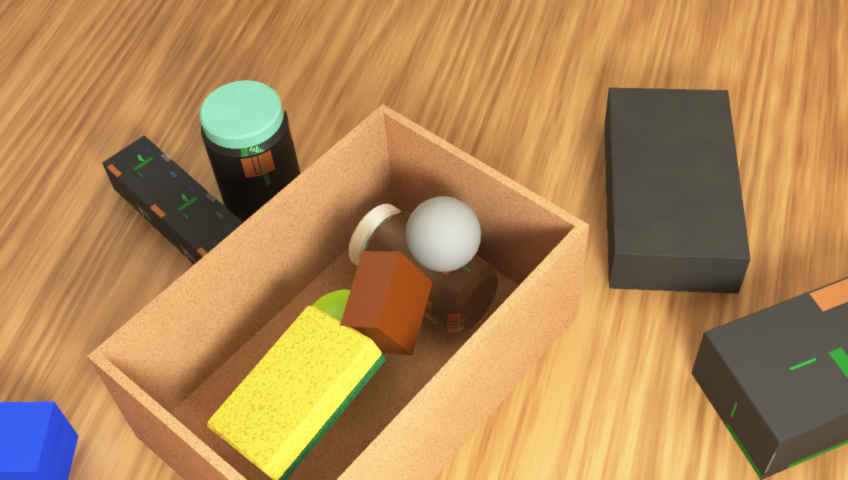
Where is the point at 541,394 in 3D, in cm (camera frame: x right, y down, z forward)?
(9.1, 11.9, 78.8)

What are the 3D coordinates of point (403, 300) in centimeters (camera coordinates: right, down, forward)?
(-1.4, 4.3, 71.9)

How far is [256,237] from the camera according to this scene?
2.501 ft

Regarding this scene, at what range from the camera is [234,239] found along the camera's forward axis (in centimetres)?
74.3

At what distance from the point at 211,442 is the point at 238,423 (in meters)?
0.10

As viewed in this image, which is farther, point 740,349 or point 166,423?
point 740,349

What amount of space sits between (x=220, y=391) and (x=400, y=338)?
0.17 m

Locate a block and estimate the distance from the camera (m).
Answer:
(387, 301), 0.702 m

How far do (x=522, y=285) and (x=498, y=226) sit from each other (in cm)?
11.1

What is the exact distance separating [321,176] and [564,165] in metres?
0.25

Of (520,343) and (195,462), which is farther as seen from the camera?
(520,343)

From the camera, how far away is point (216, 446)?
2.533 ft

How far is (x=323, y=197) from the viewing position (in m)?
0.81

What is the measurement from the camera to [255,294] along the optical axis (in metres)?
0.80

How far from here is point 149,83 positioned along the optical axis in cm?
102.3

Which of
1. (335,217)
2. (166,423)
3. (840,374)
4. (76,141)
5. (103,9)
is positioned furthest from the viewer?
(103,9)

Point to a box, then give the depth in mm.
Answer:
(673, 192), 839 mm

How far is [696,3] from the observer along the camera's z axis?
3.454 feet

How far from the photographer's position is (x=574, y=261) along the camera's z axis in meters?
0.75
